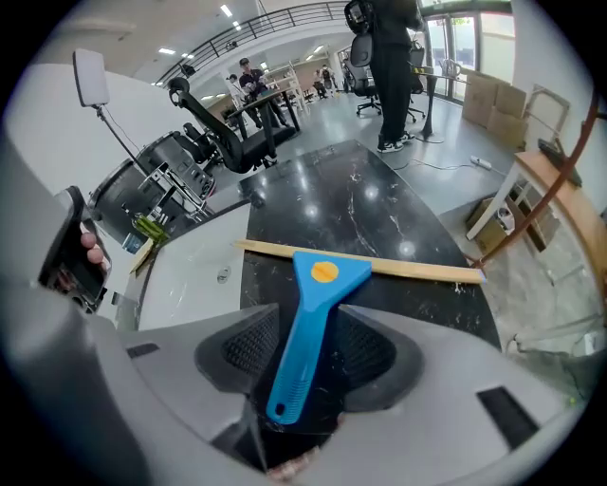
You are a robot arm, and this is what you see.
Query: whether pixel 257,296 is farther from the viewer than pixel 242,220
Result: No.
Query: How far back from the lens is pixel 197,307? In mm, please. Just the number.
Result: 204
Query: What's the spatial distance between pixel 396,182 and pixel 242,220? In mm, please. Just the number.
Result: 298
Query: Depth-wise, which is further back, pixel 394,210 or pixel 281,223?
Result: pixel 281,223
